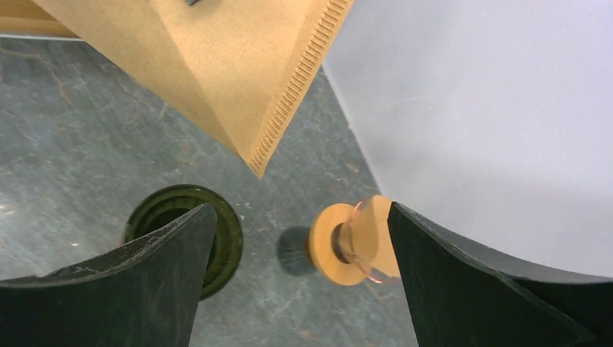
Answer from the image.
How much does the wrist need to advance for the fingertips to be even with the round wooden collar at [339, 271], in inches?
Looking down the gripper's axis, the fingertips are behind the round wooden collar at [339, 271] by 3.6 in.
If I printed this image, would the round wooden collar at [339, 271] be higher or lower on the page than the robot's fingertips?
The round wooden collar at [339, 271] is lower in the image.
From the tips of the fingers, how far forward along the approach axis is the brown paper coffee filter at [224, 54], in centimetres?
In the gripper's forward direction, the gap from the tips to the brown paper coffee filter at [224, 54] measures 1.6 cm.
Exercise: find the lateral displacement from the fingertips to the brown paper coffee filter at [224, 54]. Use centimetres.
The left/right displacement of the brown paper coffee filter at [224, 54] relative to the tool tip is 2.5 cm left.
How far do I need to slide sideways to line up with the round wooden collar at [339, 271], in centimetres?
In the left-right direction, the round wooden collar at [339, 271] is displaced from the claw by 5.1 cm right.
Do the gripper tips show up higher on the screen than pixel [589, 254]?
Yes.
